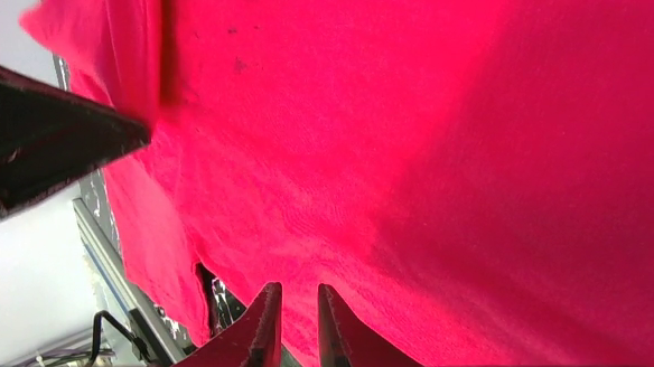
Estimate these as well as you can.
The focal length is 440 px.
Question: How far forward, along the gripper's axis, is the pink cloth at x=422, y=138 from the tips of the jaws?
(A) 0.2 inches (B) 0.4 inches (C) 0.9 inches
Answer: (C) 0.9 inches

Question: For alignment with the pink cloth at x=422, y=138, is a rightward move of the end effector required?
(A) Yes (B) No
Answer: (A) Yes

